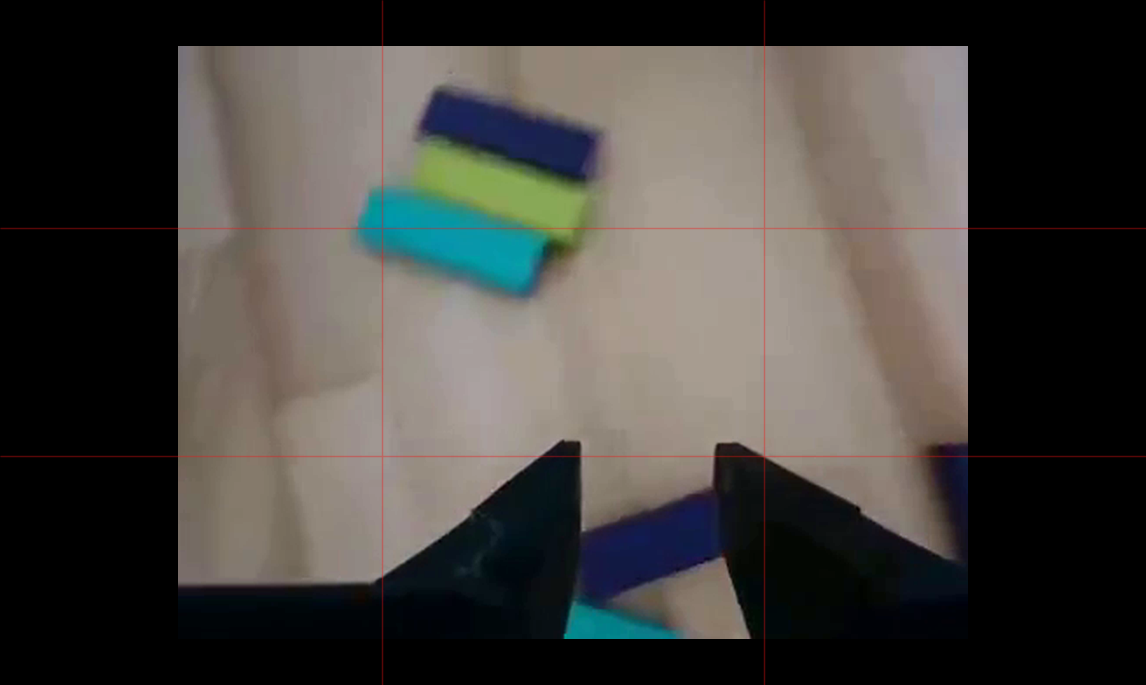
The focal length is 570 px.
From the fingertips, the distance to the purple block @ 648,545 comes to 11.0 cm.
